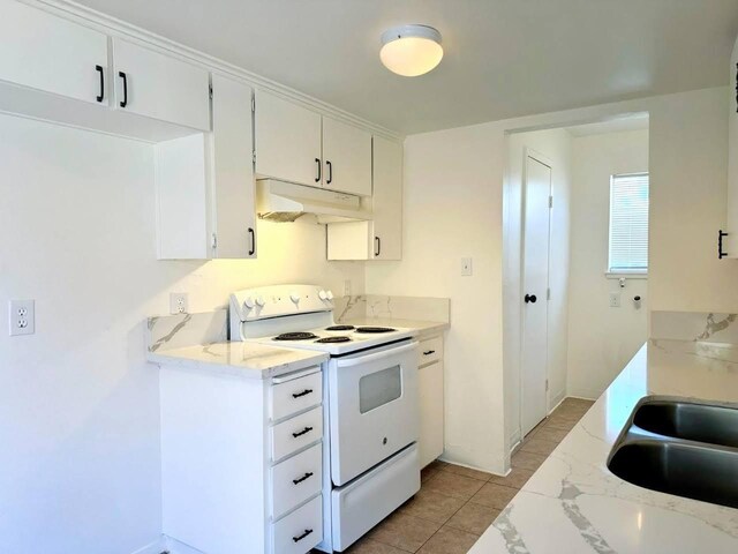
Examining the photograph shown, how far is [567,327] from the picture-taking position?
4.63 metres

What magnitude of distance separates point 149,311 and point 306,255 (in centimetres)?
107

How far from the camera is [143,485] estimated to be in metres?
2.22

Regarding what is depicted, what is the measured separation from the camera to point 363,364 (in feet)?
7.61

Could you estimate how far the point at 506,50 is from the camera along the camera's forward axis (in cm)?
198

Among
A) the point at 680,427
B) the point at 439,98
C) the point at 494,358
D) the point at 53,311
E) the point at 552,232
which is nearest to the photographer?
the point at 680,427

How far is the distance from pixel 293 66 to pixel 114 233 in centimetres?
105

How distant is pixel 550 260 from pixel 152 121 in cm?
323

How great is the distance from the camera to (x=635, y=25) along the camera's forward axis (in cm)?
179

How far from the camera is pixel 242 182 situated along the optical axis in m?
2.22

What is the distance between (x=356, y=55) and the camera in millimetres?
2039

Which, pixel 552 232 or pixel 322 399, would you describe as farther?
pixel 552 232

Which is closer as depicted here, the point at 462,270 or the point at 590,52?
the point at 590,52

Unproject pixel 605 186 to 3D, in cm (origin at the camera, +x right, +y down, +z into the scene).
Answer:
(211, -80, 443)

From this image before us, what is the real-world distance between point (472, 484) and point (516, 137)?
2.24 metres

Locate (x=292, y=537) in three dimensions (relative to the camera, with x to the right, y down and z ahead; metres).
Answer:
(-0.31, 1.06, 2.03)

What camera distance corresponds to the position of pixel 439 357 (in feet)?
10.4

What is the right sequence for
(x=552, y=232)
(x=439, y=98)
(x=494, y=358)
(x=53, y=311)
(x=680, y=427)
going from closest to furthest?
(x=680, y=427) → (x=53, y=311) → (x=439, y=98) → (x=494, y=358) → (x=552, y=232)

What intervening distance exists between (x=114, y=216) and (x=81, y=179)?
0.19 metres

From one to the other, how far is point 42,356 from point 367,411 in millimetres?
1366

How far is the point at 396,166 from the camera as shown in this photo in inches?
130

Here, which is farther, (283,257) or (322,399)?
(283,257)

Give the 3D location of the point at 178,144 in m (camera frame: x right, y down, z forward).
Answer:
(-0.83, -0.58, 2.18)
